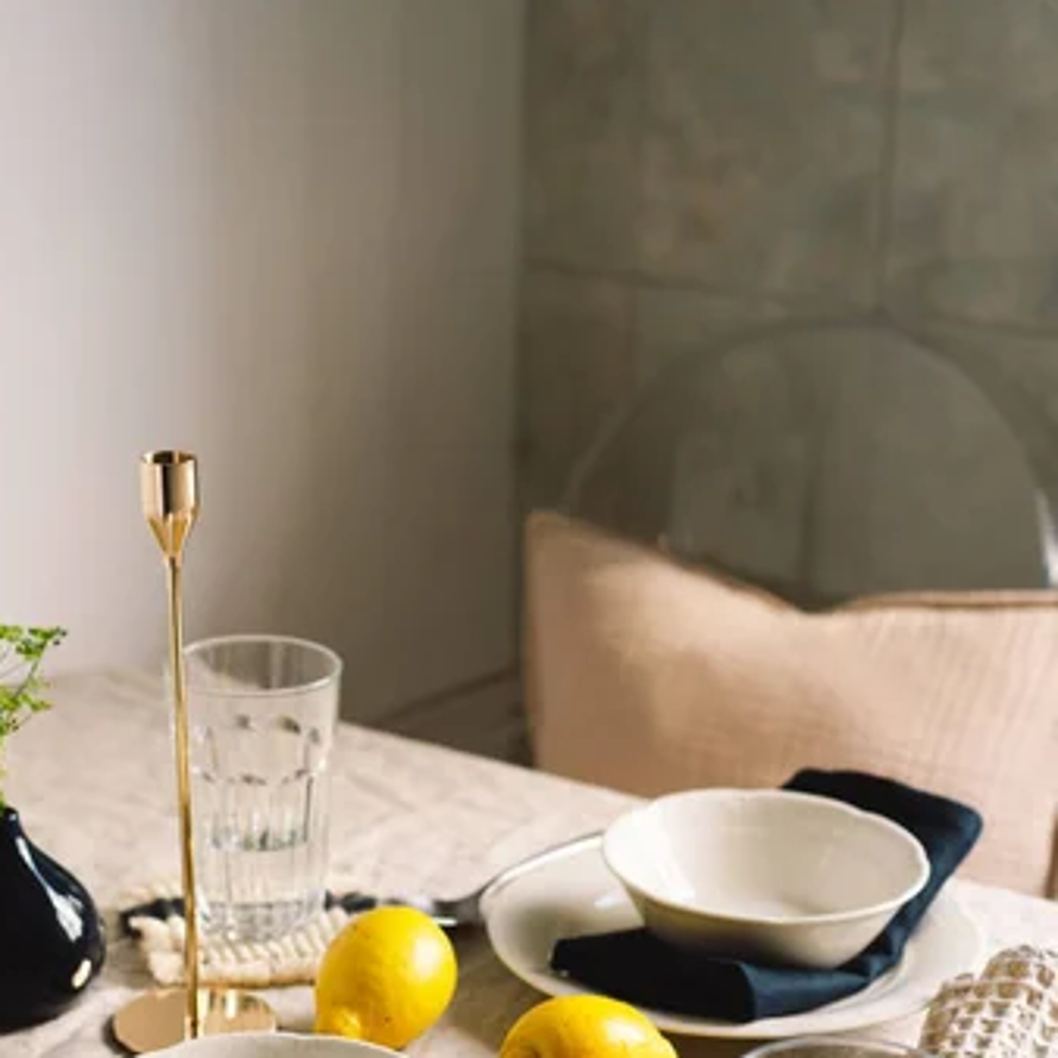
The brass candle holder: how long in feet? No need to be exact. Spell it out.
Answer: One foot
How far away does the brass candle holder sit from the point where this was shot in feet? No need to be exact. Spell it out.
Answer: Five feet
